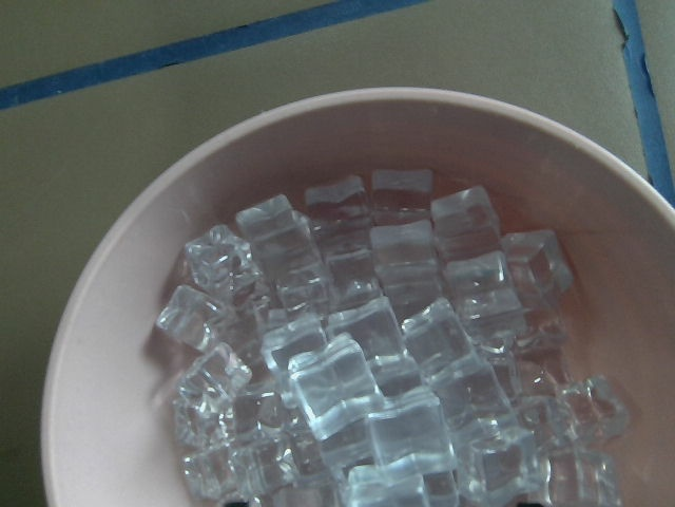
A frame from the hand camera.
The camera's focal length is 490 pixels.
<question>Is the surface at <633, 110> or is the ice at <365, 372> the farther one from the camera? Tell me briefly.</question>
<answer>Looks like the surface at <633, 110>.</answer>
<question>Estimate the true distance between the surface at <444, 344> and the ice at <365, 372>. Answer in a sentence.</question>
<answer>The distance is about 0.031 m.</answer>
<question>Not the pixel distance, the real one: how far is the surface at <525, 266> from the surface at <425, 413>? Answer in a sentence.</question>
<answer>It's about 0.064 m.</answer>
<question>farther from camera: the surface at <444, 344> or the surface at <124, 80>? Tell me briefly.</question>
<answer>The surface at <124, 80>, by depth.</answer>
